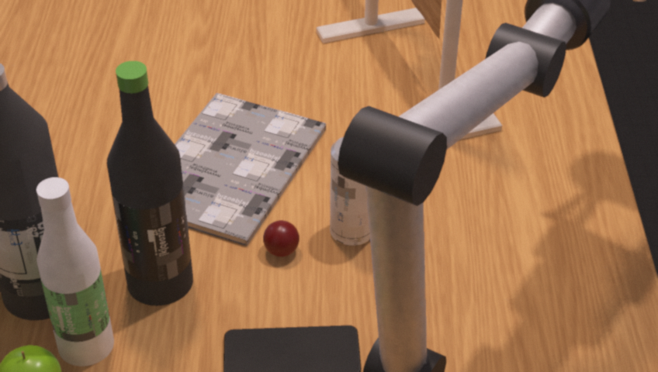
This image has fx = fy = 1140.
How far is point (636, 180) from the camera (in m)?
2.56
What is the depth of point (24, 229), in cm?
116.4
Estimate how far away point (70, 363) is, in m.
1.21
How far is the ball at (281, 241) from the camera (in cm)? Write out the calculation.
Actual span ≈ 4.1 cm
Edges: (281, 220), (281, 256)
Span in the image = 256 − 220 = 36 px
Depth = focal length × actual span ÷ span in the image = 1140 × 4.1 ÷ 36 = 129.8 cm
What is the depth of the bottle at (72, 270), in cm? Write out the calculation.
Actual span ≈ 5.8 cm
Edges: (41, 278), (99, 264)
Span in the image = √((99 − 41)² + (278 − 264)²) = 60 px
Depth = focal length × actual span ÷ span in the image = 1140 × 5.8 ÷ 60 = 110.2 cm
